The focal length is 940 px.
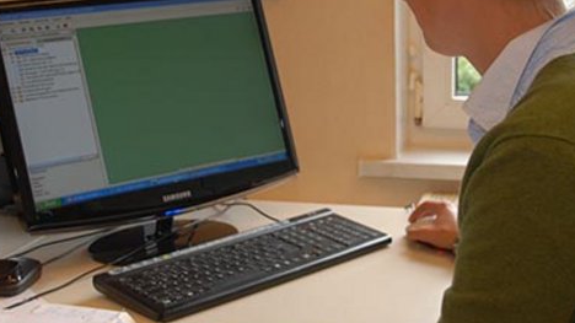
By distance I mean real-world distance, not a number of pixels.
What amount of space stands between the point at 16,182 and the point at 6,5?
10.6 inches

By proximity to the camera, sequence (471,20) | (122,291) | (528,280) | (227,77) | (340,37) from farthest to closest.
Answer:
(340,37)
(227,77)
(122,291)
(471,20)
(528,280)

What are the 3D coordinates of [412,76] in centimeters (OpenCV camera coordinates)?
(32, -22, 237)

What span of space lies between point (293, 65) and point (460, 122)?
0.45 m

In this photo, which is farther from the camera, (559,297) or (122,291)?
(122,291)

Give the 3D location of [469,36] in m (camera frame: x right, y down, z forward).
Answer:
(0.22, -0.15, 1.13)

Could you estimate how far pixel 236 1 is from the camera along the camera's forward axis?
1.61 metres

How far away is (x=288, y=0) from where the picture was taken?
7.47 feet

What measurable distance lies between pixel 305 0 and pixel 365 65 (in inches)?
8.5

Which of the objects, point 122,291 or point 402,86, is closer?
point 122,291

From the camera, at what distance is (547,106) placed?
3.03 feet

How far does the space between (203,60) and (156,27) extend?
0.10 metres

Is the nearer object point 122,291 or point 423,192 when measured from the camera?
point 122,291

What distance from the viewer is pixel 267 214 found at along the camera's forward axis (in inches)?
68.9

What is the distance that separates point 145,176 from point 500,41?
0.66 meters

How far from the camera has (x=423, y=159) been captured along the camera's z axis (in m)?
2.30

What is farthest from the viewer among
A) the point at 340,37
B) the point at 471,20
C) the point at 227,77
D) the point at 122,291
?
the point at 340,37

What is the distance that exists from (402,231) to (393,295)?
286 millimetres

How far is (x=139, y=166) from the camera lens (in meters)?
1.52

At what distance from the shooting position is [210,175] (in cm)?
158

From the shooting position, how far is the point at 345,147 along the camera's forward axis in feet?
7.61

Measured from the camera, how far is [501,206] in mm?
884

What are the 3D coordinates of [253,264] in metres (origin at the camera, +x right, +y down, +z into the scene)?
(-0.05, 0.16, 1.44)
